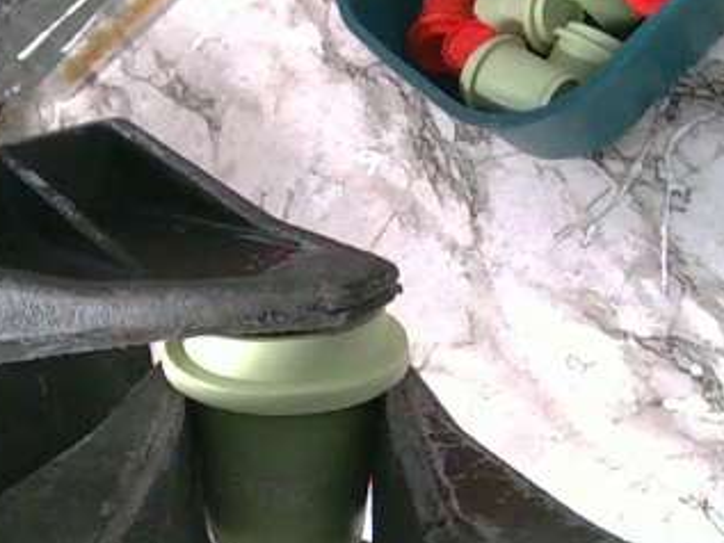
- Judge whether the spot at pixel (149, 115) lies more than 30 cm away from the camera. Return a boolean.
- true
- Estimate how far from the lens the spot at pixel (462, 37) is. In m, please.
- 0.399 m
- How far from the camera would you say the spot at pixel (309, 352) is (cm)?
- 12.1 cm
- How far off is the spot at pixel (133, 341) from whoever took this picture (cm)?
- 12.1 cm
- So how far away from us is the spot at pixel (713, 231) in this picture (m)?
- 0.364 m
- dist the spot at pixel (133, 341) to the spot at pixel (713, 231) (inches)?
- 11.7 in
